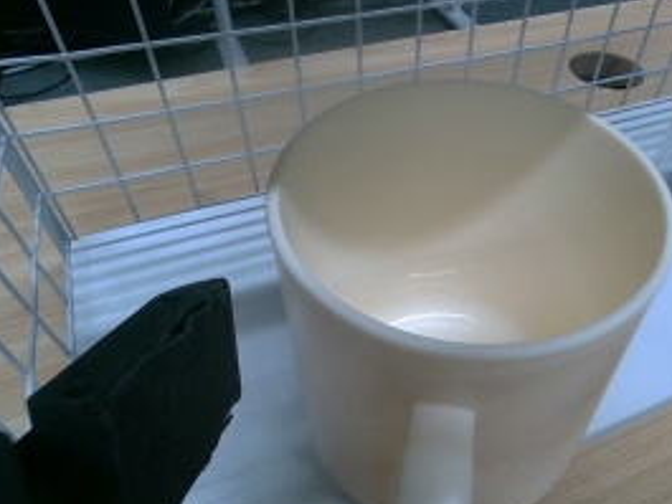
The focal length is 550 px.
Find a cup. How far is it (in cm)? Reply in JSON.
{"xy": [470, 211], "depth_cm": 16.3}
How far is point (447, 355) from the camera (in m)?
0.085
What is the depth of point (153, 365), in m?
0.071
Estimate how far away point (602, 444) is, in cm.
19.0
